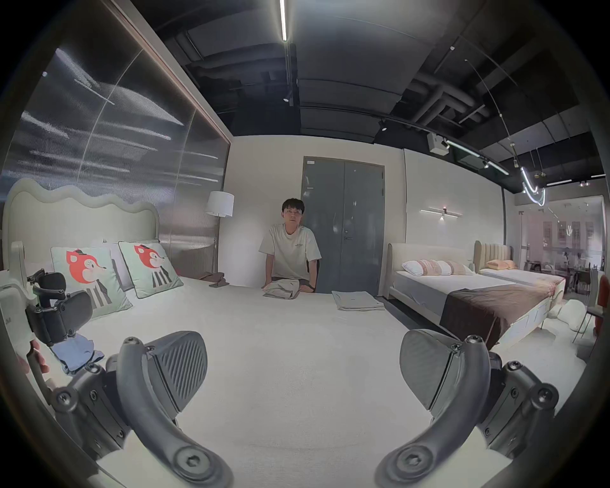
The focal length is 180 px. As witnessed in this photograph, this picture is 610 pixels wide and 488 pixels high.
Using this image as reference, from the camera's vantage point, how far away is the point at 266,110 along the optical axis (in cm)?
279.4

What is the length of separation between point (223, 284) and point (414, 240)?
3.020 metres

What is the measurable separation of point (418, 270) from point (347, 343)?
2.207m

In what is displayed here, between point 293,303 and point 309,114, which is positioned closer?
point 293,303

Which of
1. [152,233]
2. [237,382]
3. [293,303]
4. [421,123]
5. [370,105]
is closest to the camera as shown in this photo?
[237,382]

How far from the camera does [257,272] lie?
2.822 meters

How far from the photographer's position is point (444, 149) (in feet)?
8.581

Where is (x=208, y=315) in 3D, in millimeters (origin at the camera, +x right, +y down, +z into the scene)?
(-467, 340, 754)

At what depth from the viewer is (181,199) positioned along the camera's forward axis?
5.919 feet

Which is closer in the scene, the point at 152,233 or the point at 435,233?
the point at 152,233

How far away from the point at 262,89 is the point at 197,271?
3371 millimetres

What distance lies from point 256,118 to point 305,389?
149.78 inches

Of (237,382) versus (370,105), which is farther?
(370,105)

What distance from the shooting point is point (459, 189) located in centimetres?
280.8

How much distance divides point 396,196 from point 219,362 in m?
3.292

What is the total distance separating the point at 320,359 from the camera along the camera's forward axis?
0.528 metres

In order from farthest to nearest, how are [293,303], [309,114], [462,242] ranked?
[462,242], [309,114], [293,303]

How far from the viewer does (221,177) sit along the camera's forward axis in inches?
107.76

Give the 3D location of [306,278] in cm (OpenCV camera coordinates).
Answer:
(1.3, 31.4, 166.5)

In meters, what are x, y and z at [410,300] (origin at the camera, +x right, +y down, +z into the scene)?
(1.365, 0.724, 2.028)

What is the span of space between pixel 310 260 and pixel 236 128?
9.741ft

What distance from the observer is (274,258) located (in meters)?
1.626

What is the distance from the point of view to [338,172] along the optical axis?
2843 mm
